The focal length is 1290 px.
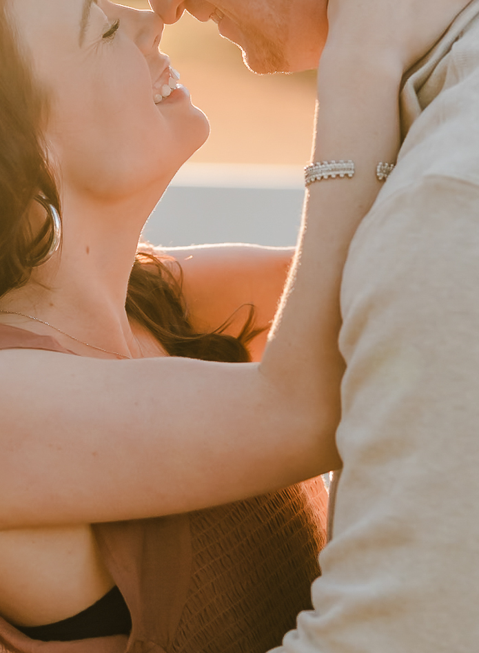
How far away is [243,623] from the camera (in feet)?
5.50

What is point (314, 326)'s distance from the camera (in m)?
1.43

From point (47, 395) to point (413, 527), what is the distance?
0.50 meters

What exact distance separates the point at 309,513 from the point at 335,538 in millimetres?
580

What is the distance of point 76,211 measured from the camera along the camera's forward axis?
1809 mm

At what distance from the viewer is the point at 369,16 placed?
1.45 m

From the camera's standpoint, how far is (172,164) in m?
1.82

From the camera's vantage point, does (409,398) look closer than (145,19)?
Yes

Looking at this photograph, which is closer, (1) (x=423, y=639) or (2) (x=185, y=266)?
(1) (x=423, y=639)

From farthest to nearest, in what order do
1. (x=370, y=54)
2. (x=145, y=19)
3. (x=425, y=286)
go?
1. (x=145, y=19)
2. (x=370, y=54)
3. (x=425, y=286)

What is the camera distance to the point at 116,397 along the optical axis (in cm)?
152

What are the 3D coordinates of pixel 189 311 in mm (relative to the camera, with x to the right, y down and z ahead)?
(-83, -25, 2161)

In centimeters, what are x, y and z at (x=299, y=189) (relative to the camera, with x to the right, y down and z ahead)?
(14, -31, 292)

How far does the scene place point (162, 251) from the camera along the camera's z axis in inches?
86.7

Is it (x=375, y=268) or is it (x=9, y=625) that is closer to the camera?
(x=375, y=268)

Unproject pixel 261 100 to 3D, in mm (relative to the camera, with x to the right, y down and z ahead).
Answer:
(312, -3186, 17988)

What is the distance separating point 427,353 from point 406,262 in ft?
0.29

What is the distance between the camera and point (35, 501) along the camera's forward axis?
151 cm

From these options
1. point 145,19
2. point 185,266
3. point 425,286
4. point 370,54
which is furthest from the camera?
point 185,266

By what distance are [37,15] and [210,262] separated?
1.97 ft

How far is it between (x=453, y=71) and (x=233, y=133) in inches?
583

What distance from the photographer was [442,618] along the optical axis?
1.25 m

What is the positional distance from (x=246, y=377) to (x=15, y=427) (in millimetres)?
276
